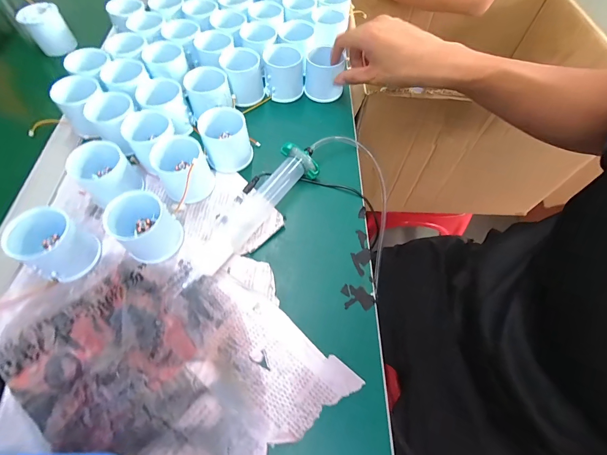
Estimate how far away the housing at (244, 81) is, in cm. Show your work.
Opposite edges: (233, 47), (255, 103)
True size ≈ 8.2 cm
Size in the image = √((255 − 233)² + (103 − 47)²) = 60 px
Focal length ≈ 300 px
Depth = focal length × true size ÷ size in the image = 300 × 8.2 ÷ 60 = 41.0 cm
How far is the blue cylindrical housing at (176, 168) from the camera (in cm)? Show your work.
Opposite edges: (167, 137), (197, 202)
True size ≈ 7.8 cm
Size in the image = √((197 − 167)² + (202 − 137)²) = 72 px
Depth = focal length × true size ÷ size in the image = 300 × 7.8 ÷ 72 = 32.5 cm
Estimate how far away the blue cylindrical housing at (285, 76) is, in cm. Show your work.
Opposite edges: (281, 43), (288, 102)
True size ≈ 8.2 cm
Size in the image = √((288 − 281)² + (102 − 43)²) = 59 px
Depth = focal length × true size ÷ size in the image = 300 × 8.2 ÷ 59 = 41.7 cm
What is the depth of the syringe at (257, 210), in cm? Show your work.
Opposite edges: (309, 155), (182, 284)
True size ≈ 19.1 cm
Size in the image = √((309 − 182)² + (284 − 155)²) = 181 px
Depth = focal length × true size ÷ size in the image = 300 × 19.1 ÷ 181 = 31.7 cm
